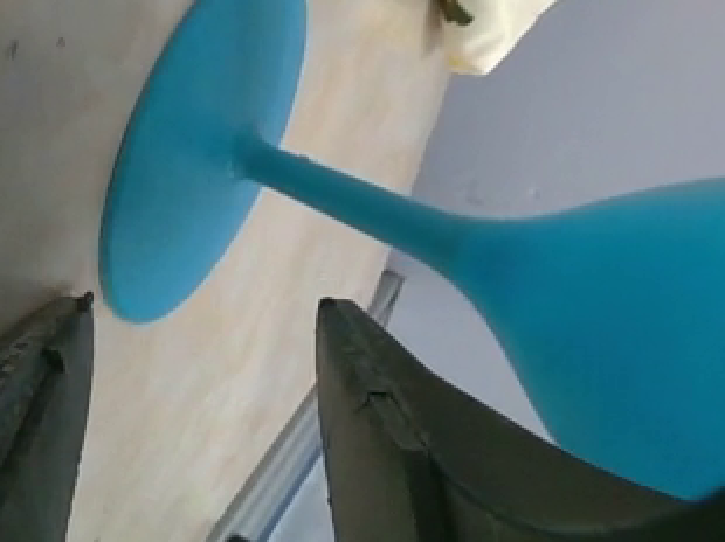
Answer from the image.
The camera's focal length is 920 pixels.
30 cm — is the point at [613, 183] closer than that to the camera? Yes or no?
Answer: no
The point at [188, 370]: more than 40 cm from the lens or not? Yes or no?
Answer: no
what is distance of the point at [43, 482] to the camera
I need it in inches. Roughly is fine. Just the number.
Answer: 4
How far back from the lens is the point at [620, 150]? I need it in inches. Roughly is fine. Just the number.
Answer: 19
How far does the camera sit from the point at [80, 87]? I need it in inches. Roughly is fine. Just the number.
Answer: 5
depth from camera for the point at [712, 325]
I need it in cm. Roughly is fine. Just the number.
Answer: 14
